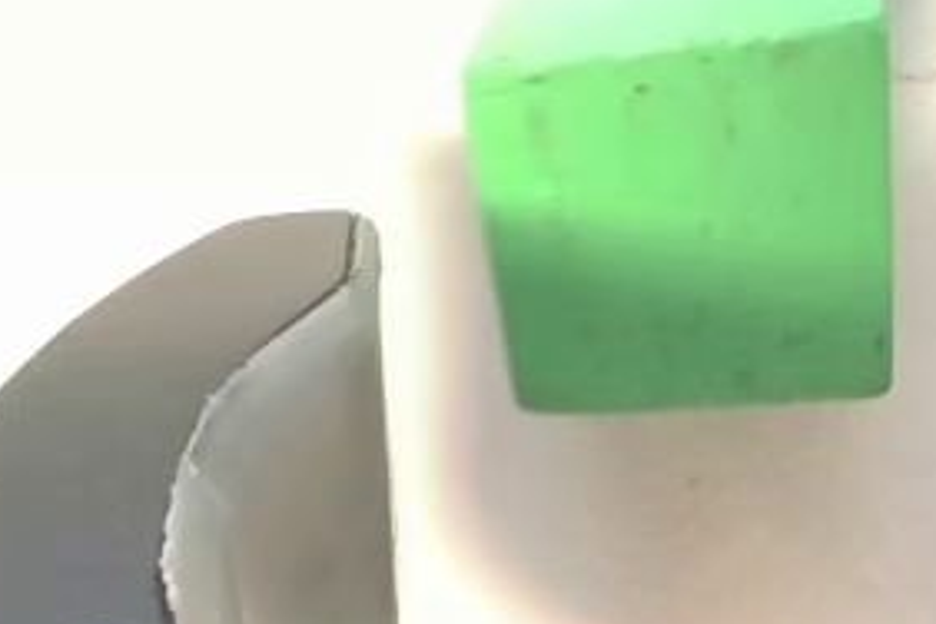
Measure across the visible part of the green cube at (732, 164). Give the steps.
Physical size ≈ 3.9 cm
Edge pixels: (477, 179), (888, 155)
Apparent size = sqrt((888 - 477)^2 + (179 - 155)^2) = 412 px
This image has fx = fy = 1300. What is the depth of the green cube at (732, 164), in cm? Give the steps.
Distance from the camera = focal length * physical size / apparent size = 1300 * 3.9 / 412 = 12.3 cm
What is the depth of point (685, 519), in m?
0.195
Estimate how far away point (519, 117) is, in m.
0.128
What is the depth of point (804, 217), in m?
0.126
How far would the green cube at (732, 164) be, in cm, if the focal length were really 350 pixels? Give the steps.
Distance from the camera = focal length * physical size / apparent size = 350 * 3.9 / 412 = 3.3 cm
